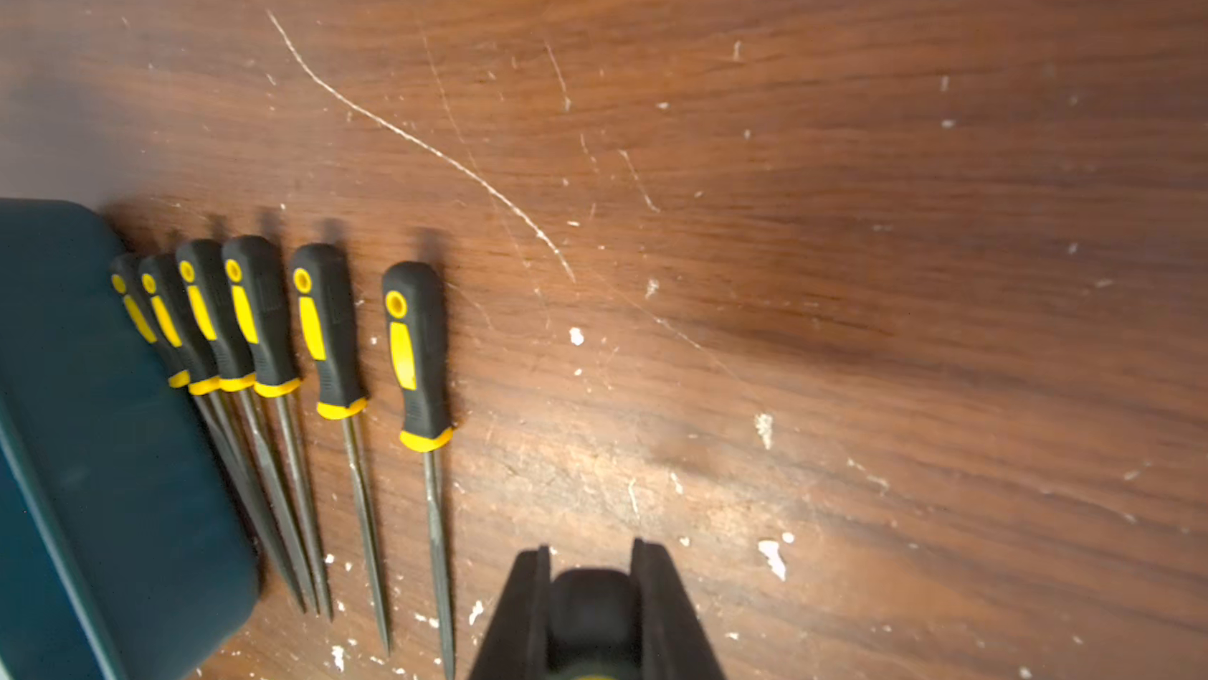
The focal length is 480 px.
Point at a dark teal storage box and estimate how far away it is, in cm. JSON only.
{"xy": [59, 460], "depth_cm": 19.3}
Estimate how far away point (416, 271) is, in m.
0.156
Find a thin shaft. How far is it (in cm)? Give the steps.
Pixel: (350, 421)
Edges: (348, 417), (389, 653)
Size in pixels = sqrt((389 - 348)^2 + (653 - 417)^2) = 240 px
Physical size ≈ 10.3 cm
Depth = focal length * physical size / size in pixels = 480 * 10.3 / 240 = 20.6 cm
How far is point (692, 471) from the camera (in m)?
0.141
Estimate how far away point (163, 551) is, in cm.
21.1
